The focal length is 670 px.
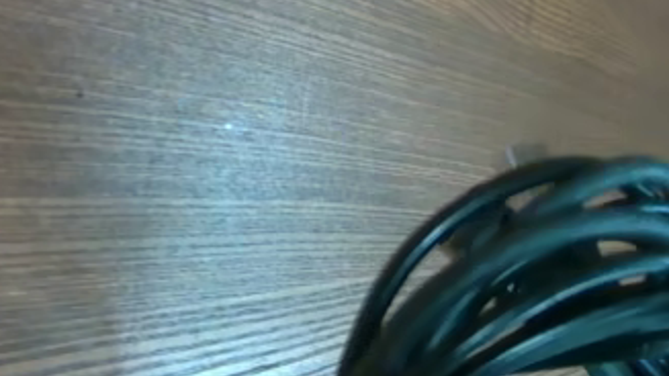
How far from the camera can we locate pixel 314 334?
26.7cm

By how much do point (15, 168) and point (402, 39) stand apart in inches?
6.26

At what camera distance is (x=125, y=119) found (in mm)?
198

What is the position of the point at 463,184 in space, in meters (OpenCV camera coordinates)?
(0.064, -0.001, 0.326)

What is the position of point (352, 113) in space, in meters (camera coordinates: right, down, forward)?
(0.008, -0.029, 0.264)

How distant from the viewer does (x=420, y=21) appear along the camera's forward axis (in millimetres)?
283

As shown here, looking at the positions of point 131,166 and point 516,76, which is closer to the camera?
point 131,166

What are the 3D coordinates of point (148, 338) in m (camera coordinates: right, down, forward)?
(-0.059, 0.048, 0.214)

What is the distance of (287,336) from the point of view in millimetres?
257

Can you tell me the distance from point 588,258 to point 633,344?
0.015 m

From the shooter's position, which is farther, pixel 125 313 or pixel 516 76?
pixel 516 76

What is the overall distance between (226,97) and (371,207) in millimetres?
87

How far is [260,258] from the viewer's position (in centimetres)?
24.2

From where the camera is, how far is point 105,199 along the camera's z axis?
0.197m

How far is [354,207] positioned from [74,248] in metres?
0.115

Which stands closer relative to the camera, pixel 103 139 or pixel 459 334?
pixel 459 334

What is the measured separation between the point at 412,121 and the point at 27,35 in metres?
0.161

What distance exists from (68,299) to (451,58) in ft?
0.631

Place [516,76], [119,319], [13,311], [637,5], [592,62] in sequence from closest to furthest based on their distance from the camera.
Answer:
[13,311] → [119,319] → [516,76] → [592,62] → [637,5]

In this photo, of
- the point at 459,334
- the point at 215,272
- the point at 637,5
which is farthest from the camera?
the point at 637,5

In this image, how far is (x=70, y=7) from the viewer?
182 mm

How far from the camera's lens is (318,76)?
248mm

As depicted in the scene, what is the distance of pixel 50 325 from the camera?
0.627 ft
